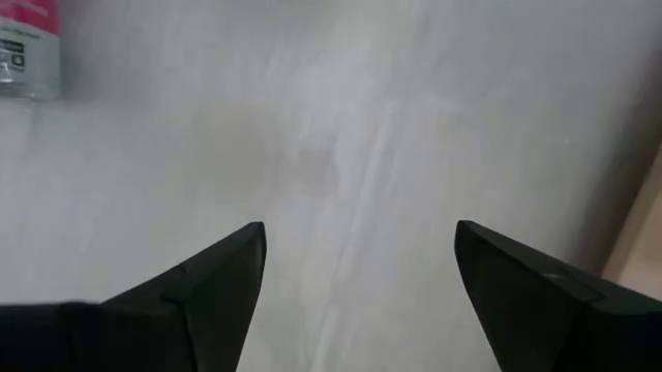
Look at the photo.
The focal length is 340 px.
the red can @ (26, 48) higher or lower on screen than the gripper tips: Higher
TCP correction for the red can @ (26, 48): Left 5.5 inches, up 2.4 inches
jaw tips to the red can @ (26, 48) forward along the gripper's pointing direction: 2.3 inches
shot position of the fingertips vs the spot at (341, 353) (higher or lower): Higher
